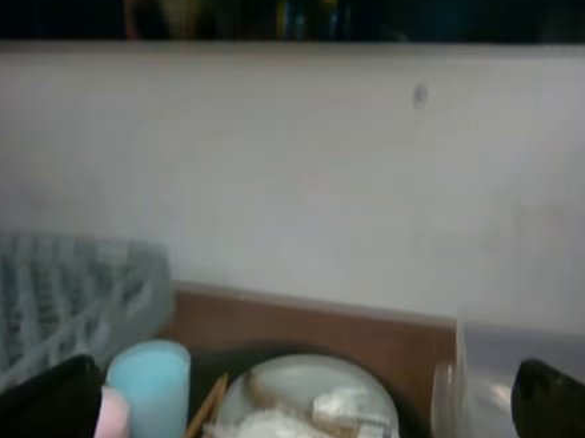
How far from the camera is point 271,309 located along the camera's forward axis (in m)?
0.68

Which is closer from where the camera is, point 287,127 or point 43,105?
point 287,127

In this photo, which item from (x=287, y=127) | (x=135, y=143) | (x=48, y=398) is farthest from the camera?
(x=135, y=143)

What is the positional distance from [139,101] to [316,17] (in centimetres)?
29.8

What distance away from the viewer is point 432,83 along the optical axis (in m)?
0.56

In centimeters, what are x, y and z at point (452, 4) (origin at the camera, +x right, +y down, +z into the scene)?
(19.7, -26.4, 52.4)

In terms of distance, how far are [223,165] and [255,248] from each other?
0.14 m

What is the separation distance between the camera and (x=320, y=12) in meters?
0.57

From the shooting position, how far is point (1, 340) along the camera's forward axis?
57.7cm

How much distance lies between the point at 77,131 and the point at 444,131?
57.2cm

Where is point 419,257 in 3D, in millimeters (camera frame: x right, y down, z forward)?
(188, 57, 635)

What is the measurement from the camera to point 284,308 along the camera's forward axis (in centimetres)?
68.4

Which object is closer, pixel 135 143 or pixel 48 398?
pixel 48 398

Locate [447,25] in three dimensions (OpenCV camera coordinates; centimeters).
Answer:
(19.3, -24.1, 53.2)

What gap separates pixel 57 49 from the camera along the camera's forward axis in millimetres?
678

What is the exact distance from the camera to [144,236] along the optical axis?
0.74 metres

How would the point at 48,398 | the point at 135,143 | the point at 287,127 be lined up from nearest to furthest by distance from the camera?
the point at 48,398, the point at 287,127, the point at 135,143

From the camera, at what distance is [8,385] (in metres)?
0.39

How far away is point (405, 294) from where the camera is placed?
2.164ft

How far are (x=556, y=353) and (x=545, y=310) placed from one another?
0.209ft

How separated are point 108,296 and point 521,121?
55.8 cm

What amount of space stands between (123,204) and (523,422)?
2.400 feet
